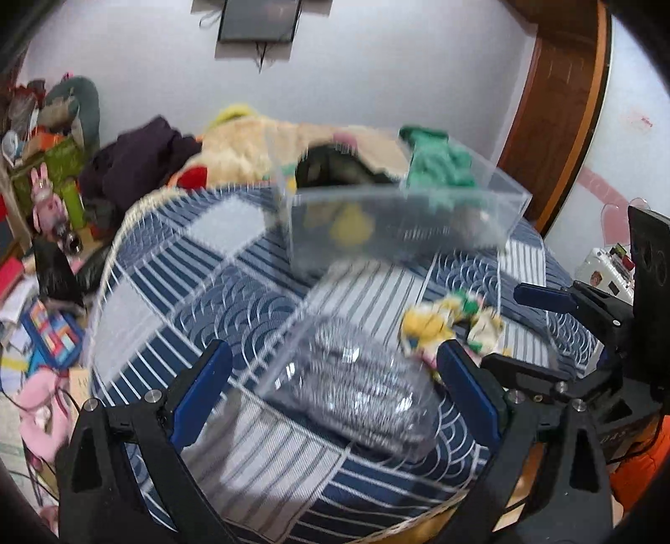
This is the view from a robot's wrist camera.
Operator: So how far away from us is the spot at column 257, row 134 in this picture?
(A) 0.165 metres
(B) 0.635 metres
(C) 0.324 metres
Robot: B
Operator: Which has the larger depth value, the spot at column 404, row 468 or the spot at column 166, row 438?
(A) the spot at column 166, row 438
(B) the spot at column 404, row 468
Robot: B
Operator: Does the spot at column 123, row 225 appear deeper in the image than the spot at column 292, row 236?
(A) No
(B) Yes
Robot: B
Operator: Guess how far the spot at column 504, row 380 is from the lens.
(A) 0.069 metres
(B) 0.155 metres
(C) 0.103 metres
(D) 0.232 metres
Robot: C
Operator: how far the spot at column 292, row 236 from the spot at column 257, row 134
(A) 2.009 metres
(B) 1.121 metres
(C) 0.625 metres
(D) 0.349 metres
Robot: C
